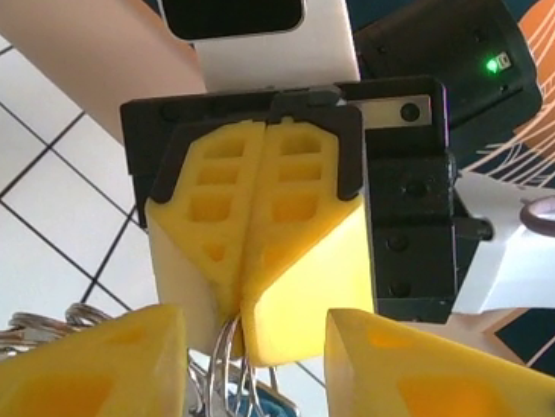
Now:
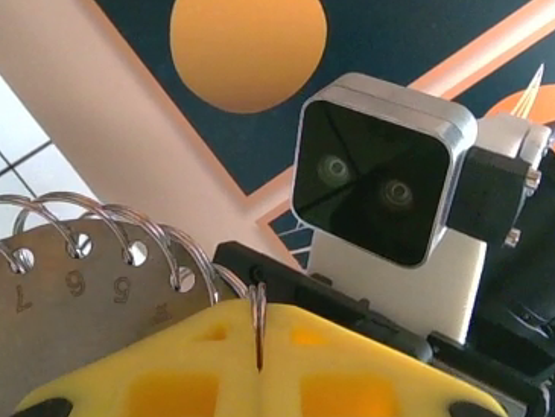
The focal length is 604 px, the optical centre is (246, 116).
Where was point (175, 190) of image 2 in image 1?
hidden
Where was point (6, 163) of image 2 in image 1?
[44, 144]
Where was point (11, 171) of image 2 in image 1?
[49, 150]
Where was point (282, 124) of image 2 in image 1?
hidden
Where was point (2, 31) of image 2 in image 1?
[16, 7]
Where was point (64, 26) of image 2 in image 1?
out of view
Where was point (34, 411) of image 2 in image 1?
on the gripper
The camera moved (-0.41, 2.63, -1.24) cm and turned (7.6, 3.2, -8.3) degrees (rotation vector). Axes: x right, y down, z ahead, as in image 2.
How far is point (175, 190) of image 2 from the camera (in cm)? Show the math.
Match in image 1: hidden, so can't triangulate
Depth ≈ 73.6 cm
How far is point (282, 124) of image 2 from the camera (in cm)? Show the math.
Match in image 1: hidden, so can't triangulate
Depth ≈ 70.9 cm
